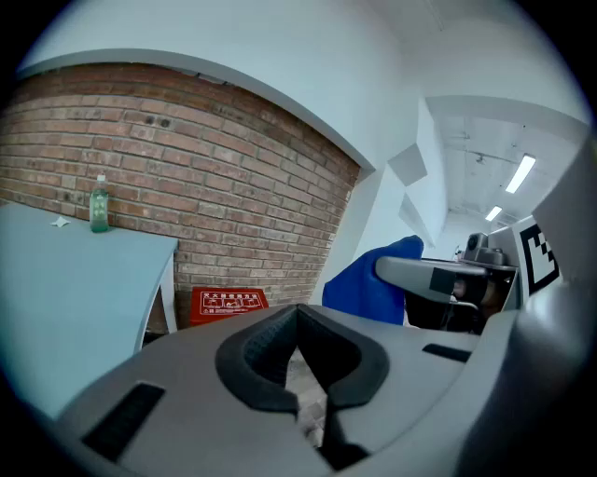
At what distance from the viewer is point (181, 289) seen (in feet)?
1.870

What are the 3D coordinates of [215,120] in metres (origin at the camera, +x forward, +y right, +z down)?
(0.421, -0.328, -0.465)

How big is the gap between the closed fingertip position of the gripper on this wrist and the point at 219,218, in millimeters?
602

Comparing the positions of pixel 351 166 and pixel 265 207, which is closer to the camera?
pixel 265 207

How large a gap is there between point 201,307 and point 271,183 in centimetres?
64.2

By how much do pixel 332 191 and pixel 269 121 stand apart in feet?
1.733

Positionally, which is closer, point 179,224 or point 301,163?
point 179,224

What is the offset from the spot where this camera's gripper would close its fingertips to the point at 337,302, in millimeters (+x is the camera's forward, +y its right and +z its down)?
(42, 37, 23)

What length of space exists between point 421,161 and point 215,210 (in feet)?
4.012

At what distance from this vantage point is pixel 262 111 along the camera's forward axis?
1.608 feet

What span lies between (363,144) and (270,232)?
0.698 meters

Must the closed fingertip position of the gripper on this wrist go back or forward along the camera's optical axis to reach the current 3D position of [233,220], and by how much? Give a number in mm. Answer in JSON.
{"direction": "forward", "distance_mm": 502}

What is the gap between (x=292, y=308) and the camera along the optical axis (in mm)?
98

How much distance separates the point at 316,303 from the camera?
1.059m

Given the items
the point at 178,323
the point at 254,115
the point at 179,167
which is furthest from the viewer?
the point at 178,323

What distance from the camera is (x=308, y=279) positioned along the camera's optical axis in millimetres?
1023

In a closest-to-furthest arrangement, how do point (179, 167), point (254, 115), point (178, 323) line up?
point (179, 167) < point (254, 115) < point (178, 323)

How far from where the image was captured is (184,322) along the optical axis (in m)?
0.624

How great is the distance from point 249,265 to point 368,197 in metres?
0.827

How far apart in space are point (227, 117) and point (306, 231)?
0.702 m

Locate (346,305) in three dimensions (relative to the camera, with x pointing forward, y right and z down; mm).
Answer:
(145, 54, 78)

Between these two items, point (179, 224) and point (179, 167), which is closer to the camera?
point (179, 167)

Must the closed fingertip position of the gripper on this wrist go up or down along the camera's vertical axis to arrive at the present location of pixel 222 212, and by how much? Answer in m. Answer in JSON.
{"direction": "up", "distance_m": 0.158}

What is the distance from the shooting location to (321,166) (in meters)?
0.743

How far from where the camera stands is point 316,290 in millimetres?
1079

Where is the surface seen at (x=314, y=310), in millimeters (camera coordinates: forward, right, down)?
(94, 12, 53)

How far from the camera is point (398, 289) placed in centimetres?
12.8
